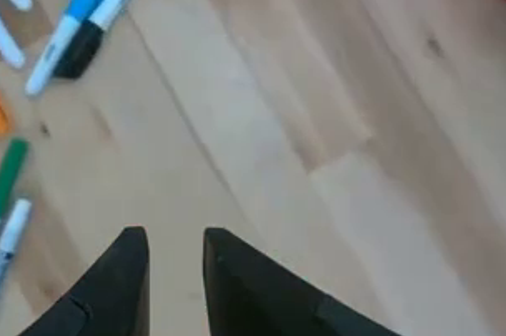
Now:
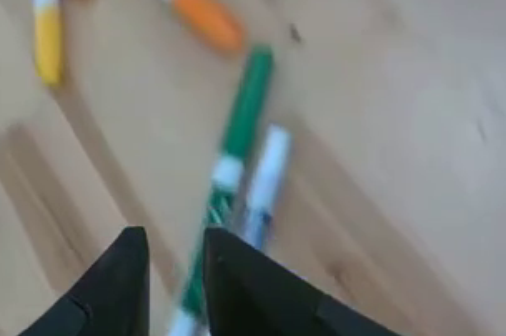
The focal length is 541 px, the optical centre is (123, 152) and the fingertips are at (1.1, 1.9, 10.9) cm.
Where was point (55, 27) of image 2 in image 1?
out of view
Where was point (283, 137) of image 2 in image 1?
[26, 204]
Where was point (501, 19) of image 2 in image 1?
[166, 149]
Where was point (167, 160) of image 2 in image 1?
out of view
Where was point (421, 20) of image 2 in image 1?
[122, 139]
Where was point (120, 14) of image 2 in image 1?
out of view
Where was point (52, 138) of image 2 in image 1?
out of view
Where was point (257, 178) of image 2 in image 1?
[6, 229]
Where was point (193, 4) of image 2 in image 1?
out of view
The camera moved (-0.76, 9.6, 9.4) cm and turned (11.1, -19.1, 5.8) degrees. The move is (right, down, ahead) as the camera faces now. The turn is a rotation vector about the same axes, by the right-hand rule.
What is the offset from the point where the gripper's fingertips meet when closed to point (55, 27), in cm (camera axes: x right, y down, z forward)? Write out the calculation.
Match in image 1: out of view, so can't triangulate
Estimated depth ≈ 25.4 cm
Right of the camera = (x - centre x) * depth / focal length = (55 - 123) * 25.4 / 541 = -3.2 cm
Down from the camera = (y - centre y) * depth / focal length = (27 - 152) * 25.4 / 541 = -5.9 cm
Offset = (right, down, depth) - fingertips = (-3.2, -5.9, 25.4) - (1.1, 1.9, 10.9) = (-4.3, -7.8, 14.5) cm
Between the fingers? no
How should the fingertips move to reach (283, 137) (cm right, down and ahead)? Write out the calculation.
Match in image 1: (26, 204)
Lens distortion: small
With the camera's turn undone = (26, 204) rotated by (-11.1, 19.1, -5.8) degrees = (220, 314)
Shift in y = 314 - 137 = 177 px
Pixels from centre = 314 - 152 = 162 px
Depth = (focal length * move down - pixels from centre * move ahead) / shift = (541 * 9.6 - 162 * 9.4) / 177 = (5193.6 - 1522.8) / 177 = 3670.8 / 177 = 20.7 cm
Right of the camera = (x - centre x) * depth / focal length = (283 - 123) * 20.7 / 541 = 6.1 cm
Down from the camera = (y - centre y) * depth / focal length = (137 - 152) * 20.7 / 541 = -0.6 cm
Offset = (right, down, depth) - fingertips = (6.1, -0.6, 20.7) - (1.1, 1.9, 10.9) = (5.0, -2.5, 9.8) cm
Between the fingers? no
